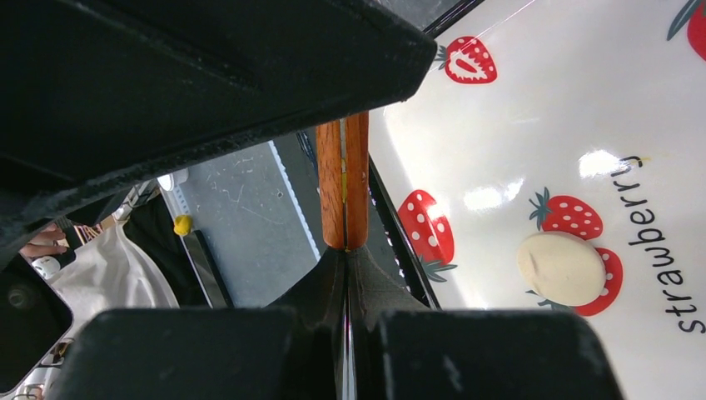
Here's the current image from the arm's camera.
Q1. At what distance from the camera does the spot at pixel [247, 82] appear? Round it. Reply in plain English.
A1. Roughly 3 inches from the viewpoint.

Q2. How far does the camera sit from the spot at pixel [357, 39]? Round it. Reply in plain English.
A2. 3 inches, roughly.

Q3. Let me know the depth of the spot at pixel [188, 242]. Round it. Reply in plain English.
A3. Its depth is about 27 inches.

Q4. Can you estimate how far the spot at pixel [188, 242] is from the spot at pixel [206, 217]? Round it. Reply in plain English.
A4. I get 4 inches.

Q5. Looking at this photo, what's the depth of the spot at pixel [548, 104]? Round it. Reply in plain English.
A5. 9 inches or so.

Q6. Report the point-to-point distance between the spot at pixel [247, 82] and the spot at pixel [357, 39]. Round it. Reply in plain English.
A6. It's about 1 inch.

